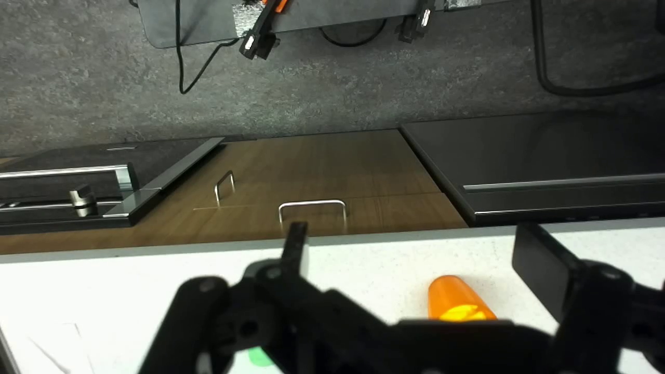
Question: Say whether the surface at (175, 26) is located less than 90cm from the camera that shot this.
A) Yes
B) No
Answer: A) Yes

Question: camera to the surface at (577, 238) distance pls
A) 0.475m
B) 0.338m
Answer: A) 0.475m

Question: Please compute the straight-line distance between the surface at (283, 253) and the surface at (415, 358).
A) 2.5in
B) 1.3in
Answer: A) 2.5in

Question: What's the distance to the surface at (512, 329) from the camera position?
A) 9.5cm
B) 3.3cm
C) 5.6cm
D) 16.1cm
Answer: A) 9.5cm

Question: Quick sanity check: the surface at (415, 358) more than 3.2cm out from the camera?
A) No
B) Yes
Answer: B) Yes

